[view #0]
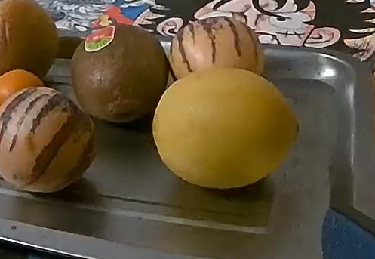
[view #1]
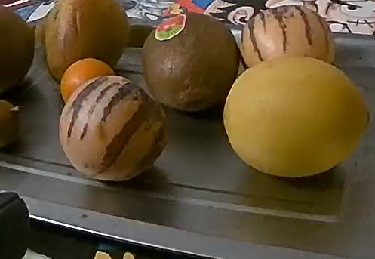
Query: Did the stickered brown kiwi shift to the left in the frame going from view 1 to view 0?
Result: Yes
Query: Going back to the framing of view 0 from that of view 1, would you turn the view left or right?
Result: Right
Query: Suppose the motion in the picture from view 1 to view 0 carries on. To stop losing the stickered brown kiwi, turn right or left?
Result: Left
